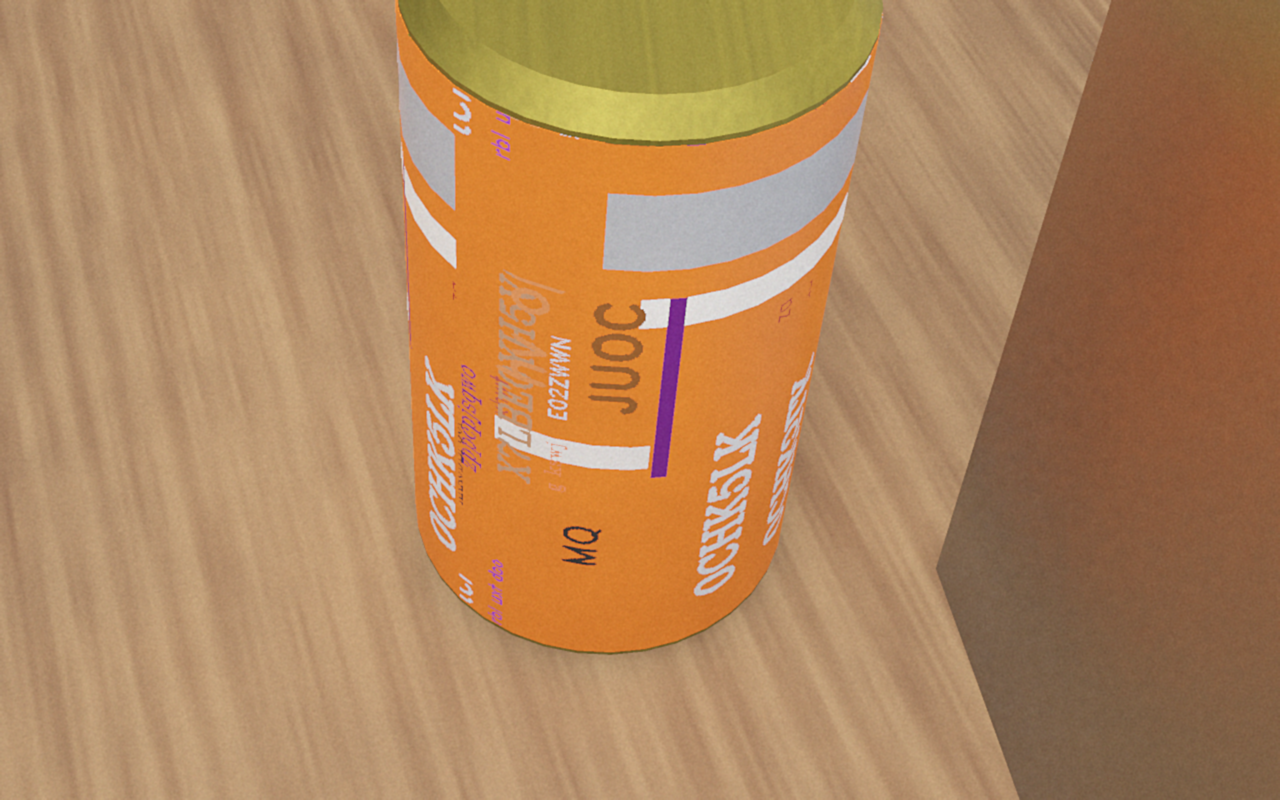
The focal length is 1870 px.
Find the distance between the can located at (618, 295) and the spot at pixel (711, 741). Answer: I'd say 9.4 centimeters.
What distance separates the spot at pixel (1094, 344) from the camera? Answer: Close to 26.0 centimeters.
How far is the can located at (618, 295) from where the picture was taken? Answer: About 25.2 centimeters from the camera.
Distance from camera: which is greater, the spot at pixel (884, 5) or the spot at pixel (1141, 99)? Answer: The spot at pixel (884, 5), by depth.
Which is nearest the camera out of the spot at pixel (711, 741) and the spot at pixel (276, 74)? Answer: That would be the spot at pixel (711, 741).
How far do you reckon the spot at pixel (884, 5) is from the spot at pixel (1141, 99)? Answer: 21.9 centimeters
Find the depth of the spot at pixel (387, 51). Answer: 42.6 centimeters or so.
